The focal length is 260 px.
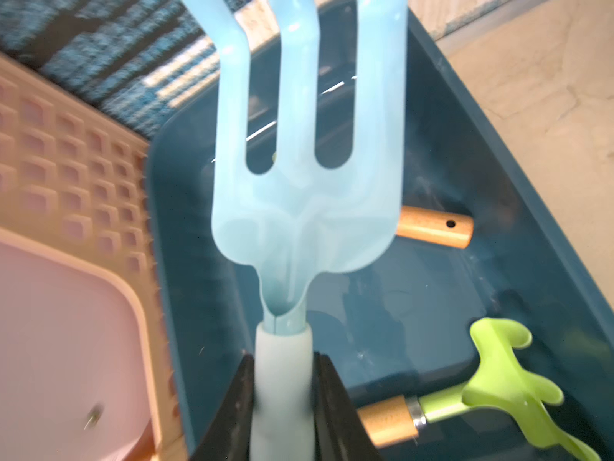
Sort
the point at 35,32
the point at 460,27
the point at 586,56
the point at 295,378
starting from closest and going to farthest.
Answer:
1. the point at 295,378
2. the point at 35,32
3. the point at 586,56
4. the point at 460,27

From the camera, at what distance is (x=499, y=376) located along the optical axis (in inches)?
7.15

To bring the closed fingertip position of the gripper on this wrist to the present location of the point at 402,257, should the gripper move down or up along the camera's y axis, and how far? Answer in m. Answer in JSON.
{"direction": "up", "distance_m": 0.029}

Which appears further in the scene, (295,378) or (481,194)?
(481,194)

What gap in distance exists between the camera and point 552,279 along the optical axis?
5.82 inches

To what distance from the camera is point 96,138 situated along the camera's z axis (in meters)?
0.20

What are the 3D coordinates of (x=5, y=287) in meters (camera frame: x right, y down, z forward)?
(-0.164, 0.029, 0.126)

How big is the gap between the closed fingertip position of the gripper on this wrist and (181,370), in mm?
132

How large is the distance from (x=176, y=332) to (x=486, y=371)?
0.22 m

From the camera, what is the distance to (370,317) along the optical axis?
21.7 centimetres

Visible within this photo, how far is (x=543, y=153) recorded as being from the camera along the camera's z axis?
0.701 feet

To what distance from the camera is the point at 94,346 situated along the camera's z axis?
0.519 ft

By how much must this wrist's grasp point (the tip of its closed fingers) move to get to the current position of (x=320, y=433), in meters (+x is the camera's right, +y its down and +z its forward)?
(0.011, 0.004, -0.021)

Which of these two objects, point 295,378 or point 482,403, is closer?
point 295,378

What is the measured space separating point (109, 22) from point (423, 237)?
262 millimetres

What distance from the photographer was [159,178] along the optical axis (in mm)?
231

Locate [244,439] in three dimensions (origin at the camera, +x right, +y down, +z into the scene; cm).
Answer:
(-1.7, 5.2, 6.8)

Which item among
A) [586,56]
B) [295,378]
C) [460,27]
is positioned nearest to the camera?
[295,378]

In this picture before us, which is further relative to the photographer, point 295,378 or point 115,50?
point 115,50

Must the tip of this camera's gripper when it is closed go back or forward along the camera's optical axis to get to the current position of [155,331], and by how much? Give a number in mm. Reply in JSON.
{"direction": "forward", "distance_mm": 90}

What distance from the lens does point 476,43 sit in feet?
0.79

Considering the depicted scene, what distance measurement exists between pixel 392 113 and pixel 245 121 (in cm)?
5.7

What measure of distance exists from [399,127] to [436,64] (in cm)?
10.7

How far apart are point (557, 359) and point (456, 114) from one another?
0.494 ft

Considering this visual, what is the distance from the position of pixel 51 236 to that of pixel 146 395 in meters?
0.12

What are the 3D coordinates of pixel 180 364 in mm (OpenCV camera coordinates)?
(-95, 93, 185)

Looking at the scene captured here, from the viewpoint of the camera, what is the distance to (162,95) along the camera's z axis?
0.725ft
